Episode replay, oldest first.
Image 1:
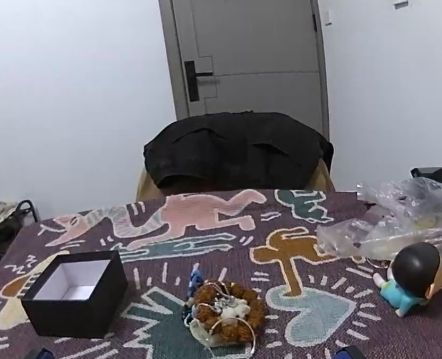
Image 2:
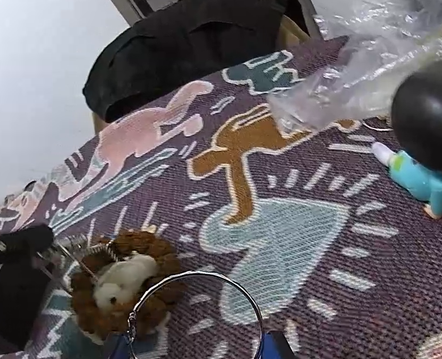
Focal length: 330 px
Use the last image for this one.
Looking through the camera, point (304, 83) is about 32 centimeters away.
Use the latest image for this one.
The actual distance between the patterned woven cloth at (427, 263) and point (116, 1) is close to 172 centimeters.
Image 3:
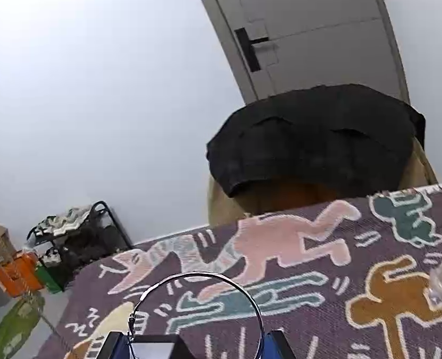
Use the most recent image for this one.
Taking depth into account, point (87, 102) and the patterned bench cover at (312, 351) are 180 centimeters apart.
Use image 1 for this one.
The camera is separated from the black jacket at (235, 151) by 87 centimeters.
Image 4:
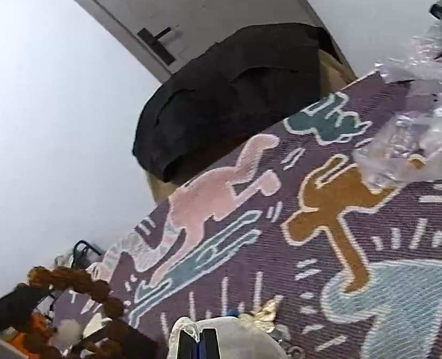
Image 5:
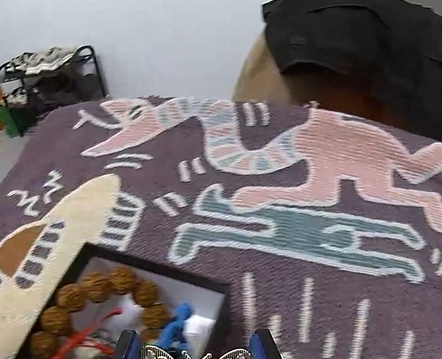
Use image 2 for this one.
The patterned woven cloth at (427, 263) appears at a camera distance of 15 centimeters.
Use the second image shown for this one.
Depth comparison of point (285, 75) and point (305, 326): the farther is point (285, 75).
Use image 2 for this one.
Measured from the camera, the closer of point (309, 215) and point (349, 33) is point (309, 215).
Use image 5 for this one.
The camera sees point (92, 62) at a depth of 166 centimeters.
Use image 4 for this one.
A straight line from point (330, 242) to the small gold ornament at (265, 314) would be 9 centimeters long.
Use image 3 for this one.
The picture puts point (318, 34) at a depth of 151 centimeters.
